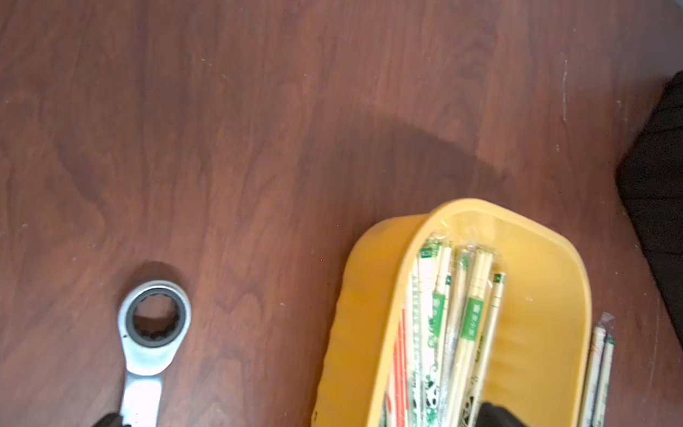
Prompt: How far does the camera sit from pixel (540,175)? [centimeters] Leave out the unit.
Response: 33

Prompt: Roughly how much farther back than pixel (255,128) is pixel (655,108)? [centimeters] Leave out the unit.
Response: 24

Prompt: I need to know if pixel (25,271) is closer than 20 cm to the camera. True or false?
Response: True.

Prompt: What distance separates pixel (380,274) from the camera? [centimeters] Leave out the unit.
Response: 18

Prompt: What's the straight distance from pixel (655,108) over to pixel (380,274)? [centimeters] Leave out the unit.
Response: 44

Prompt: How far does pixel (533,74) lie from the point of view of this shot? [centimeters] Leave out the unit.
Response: 32

